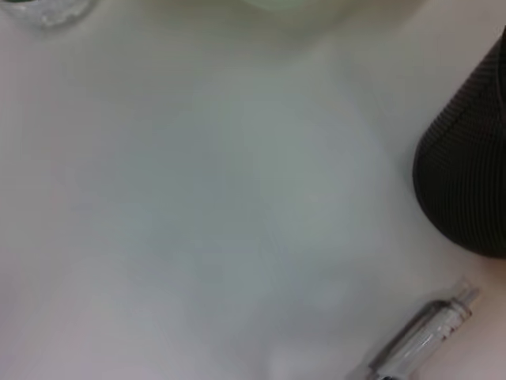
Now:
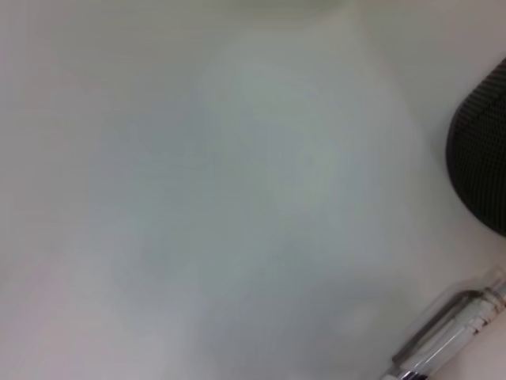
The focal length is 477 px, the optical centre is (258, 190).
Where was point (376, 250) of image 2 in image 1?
[351, 266]
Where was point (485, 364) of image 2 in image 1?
[454, 368]
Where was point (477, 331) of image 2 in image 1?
[444, 337]
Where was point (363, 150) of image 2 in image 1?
[337, 175]
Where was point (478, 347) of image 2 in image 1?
[447, 352]
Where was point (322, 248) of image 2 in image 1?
[303, 266]
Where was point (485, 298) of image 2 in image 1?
[451, 307]
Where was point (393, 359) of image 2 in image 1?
[369, 365]
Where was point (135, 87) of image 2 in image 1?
[130, 126]
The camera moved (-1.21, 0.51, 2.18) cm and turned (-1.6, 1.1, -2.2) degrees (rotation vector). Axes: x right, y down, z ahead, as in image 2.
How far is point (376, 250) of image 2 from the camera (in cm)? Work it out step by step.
In image 1: (351, 266)
Lens distortion: small
With the camera's turn undone = (351, 266) rotated by (1.6, -1.1, 2.2) degrees = (338, 255)
Parallax in x = 338 − 376 = -38 px
Pixels from centre = 338 − 258 = 80 px
Depth = (focal length × move right − pixels from centre × move ahead) / parallax = (477 × (-1.21) − 80 × 2.18) / (-38) = (-577.17 − 174.4) / (-38) = -751.57 / (-38) = 19.8 cm
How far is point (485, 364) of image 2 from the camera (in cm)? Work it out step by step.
In image 1: (454, 368)
Lens distortion: small
With the camera's turn undone = (454, 368) rotated by (1.6, -1.1, 2.2) degrees = (435, 359)
Parallax in x = 435 − 485 = -50 px
Pixels from centre = 435 − 258 = 177 px
Depth = (focal length × move right − pixels from centre × move ahead) / parallax = (477 × (-1.21) − 177 × 2.18) / (-50) = (-577.17 − 385.86) / (-50) = -963.03 / (-50) = 19.3 cm
